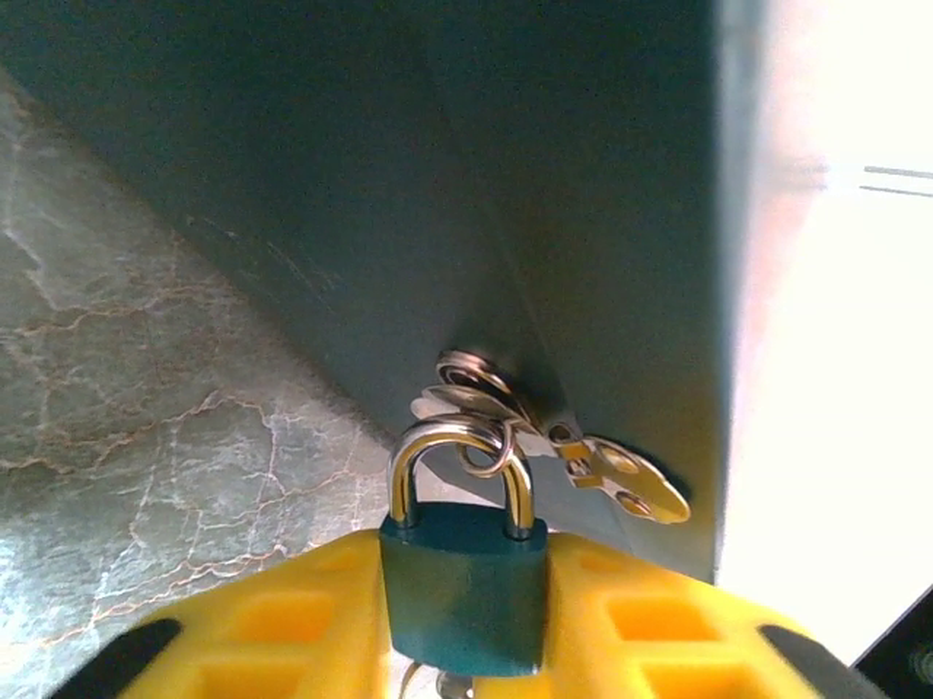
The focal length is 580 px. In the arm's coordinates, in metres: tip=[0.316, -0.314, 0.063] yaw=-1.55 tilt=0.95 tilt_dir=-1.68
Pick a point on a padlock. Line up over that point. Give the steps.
Padlock: at (464, 568)
Where the gripper would land: (274, 447)
Offset right in the image ≈ -0.008 m, after correcting for the viewing angle (in raw pixels, the point is right of the landing spot)
Offset up in the image ≈ 0.011 m, after correcting for the viewing angle (in raw pixels, the point is below the landing spot)
Image right, in the arm's axes = (cos(yaw), sin(yaw)) = (cos(-1.55), sin(-1.55)) = (0.021, -1.000)
Image up, in the arm's axes = (-sin(yaw), cos(yaw)) = (1.000, 0.021)
Move = offset right * image right + offset up * image up = -0.008 * (0.021, -1.000) + 0.011 * (1.000, 0.021) = (0.011, 0.008) m
Goal = tip + move = (0.316, -0.314) + (0.011, 0.008) = (0.327, -0.306) m
Length of the move = sqrt(0.011^2 + 0.008^2) = 0.014 m
Lined up before the move (within 0.02 m)? 0.014 < 0.02, so yes
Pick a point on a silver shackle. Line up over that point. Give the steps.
Silver shackle: at (468, 430)
Where the gripper would land: (274, 447)
Offset right in the image ≈ -0.001 m
Offset up in the image ≈ 0.031 m
Image right, in the arm's axes = (cos(yaw), sin(yaw)) = (cos(-1.55), sin(-1.55)) = (0.021, -1.000)
Image up, in the arm's axes = (-sin(yaw), cos(yaw)) = (1.000, 0.021)
Move = offset right * image right + offset up * image up = -0.001 * (0.021, -1.000) + 0.031 * (1.000, 0.021) = (0.031, 0.002) m
Goal = tip + move = (0.316, -0.314) + (0.031, 0.002) = (0.347, -0.312) m
Length of the move = sqrt(0.031^2 + 0.002^2) = 0.031 m
Lined up before the move (within 0.02 m)? 0.031 >= 0.02, so no
